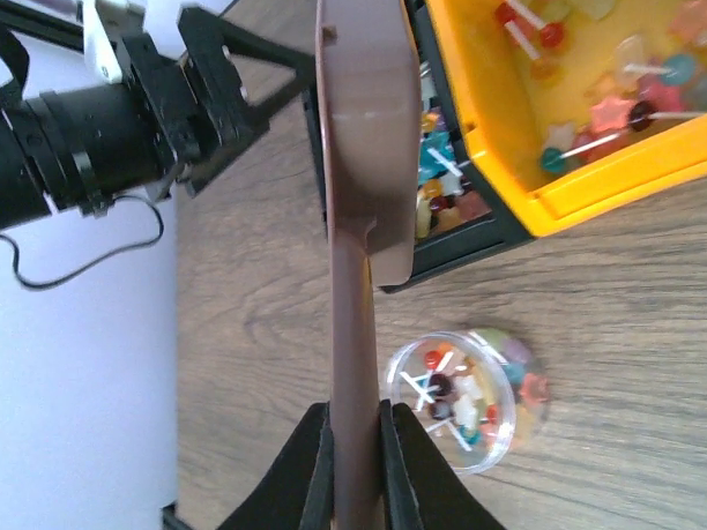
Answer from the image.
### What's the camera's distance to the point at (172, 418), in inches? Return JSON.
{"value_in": 28.3}

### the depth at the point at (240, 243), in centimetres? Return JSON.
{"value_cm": 55.6}

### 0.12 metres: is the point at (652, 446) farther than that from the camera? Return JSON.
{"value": true}

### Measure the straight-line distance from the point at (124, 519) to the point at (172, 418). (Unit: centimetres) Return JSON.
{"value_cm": 15.2}

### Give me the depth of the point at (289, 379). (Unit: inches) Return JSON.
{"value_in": 18.6}

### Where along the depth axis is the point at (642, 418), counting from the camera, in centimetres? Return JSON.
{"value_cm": 24.2}

